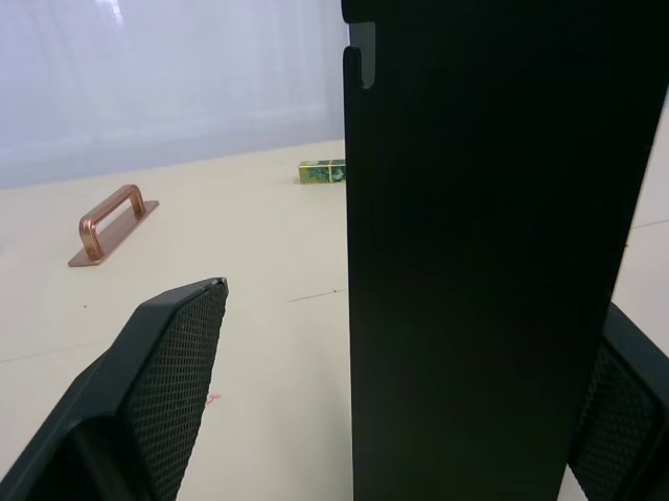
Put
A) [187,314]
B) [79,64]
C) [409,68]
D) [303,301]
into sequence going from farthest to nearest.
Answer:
[79,64], [303,301], [187,314], [409,68]

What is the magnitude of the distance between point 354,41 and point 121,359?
0.185 ft

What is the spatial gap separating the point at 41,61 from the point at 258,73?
0.335 m

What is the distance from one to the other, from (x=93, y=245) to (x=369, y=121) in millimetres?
358

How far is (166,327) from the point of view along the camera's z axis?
67 millimetres

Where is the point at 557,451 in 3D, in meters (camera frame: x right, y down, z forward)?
(0.039, 0.035, 0.070)

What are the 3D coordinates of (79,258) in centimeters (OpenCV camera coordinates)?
(-21.7, 0.6, 35.0)

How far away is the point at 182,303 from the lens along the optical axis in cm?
7.4

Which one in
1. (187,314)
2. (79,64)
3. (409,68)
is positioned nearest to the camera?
(409,68)

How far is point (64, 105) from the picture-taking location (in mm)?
668

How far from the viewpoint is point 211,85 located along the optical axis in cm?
70.5

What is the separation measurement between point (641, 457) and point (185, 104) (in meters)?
0.769

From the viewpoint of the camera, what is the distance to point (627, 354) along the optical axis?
61 mm

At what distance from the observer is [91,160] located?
0.712 m

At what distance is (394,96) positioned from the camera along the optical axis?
56 millimetres

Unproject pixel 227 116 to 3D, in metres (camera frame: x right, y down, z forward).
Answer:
(-0.190, -0.241, 0.732)

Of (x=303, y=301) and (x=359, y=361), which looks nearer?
(x=359, y=361)

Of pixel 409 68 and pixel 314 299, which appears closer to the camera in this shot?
pixel 409 68

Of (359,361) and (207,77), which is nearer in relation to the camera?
(359,361)

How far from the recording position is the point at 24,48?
0.625 m

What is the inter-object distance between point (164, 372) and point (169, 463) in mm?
15

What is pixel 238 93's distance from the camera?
0.721 metres

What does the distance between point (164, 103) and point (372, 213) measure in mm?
744
